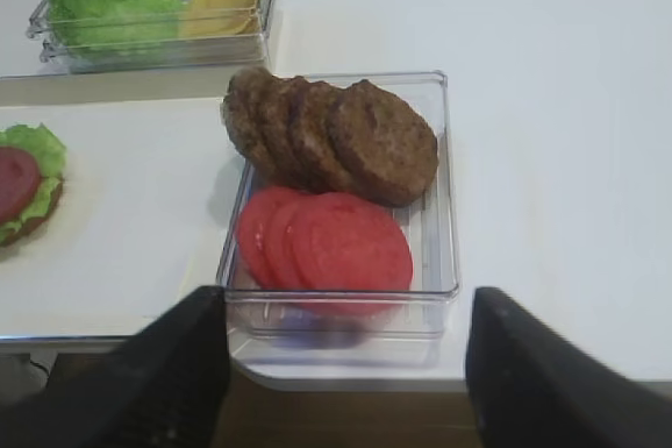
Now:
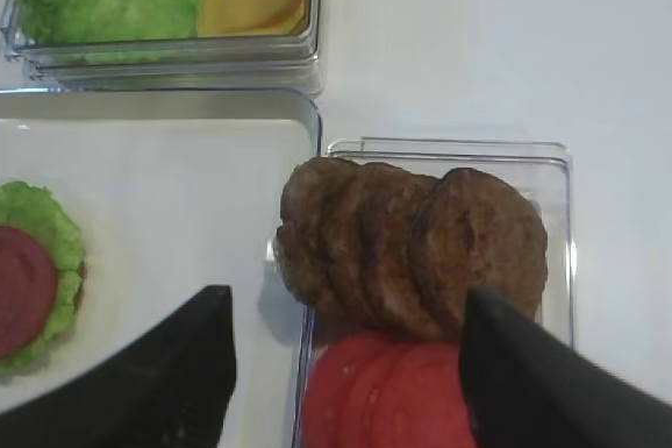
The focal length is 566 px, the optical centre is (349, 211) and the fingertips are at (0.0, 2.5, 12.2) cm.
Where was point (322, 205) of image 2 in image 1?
[260, 93]
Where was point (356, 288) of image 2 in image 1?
[283, 138]
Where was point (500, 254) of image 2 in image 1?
[399, 140]
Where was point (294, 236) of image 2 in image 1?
[237, 97]
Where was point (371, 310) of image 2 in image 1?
[294, 155]
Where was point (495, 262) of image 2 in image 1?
[395, 142]
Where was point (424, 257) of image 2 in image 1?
[336, 119]
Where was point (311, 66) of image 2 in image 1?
[259, 46]
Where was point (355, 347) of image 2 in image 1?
[281, 190]
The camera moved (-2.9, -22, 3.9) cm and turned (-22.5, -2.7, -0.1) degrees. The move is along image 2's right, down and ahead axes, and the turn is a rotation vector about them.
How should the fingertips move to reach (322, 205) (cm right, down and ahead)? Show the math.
In image 1: (260, 93)
Lens distortion: small
Corrected for the turn = (260, 93) rotated by (22.5, 2.7, 0.1) degrees = (274, -173)
Shift in y = -173 - 205 = -378 px
Pixels from centre = -173 - 211 = -384 px
Depth = (focal length * move down - pixels from centre * move ahead) / shift = (566 * (-22) - (-384) * 3.9) / (-378) = (-12452 - (-1497.6)) / (-378) = -10954.4 / (-378) = 29.0 cm
Right of the camera = (x - centre x) * depth / focal length = (322 - 349) * 29.0 / 566 = -1.4 cm
Down from the camera = (y - centre y) * depth / focal length = (205 - 211) * 29.0 / 566 = -0.3 cm
From the fingertips = (right, down, depth) - fingertips = (-1.4, -0.3, 29.0) - (0.0, 2.5, 12.2) = (-1.4, -2.8, 16.8) cm
Between the fingers? no
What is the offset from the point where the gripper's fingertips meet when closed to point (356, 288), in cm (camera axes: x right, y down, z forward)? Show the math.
In image 1: (283, 138)
Lens distortion: small
Corrected for the turn = (283, 138) rotated by (22.5, 2.7, 0.1) degrees = (303, -113)
Shift in y = -113 - 288 = -401 px
Pixels from centre = -113 - 211 = -324 px
Depth = (focal length * move down - pixels from centre * move ahead) / shift = (566 * (-22) - (-324) * 3.9) / (-401) = (-12452 - (-1263.6)) / (-401) = -11188.4 / (-401) = 27.9 cm
Right of the camera = (x - centre x) * depth / focal length = (356 - 349) * 27.9 / 566 = 0.3 cm
Down from the camera = (y - centre y) * depth / focal length = (288 - 211) * 27.9 / 566 = 3.8 cm
From the fingertips = (right, down, depth) - fingertips = (0.3, 3.8, 27.9) - (0.0, 2.5, 12.2) = (0.3, 1.3, 15.7) cm
Between the fingers? no
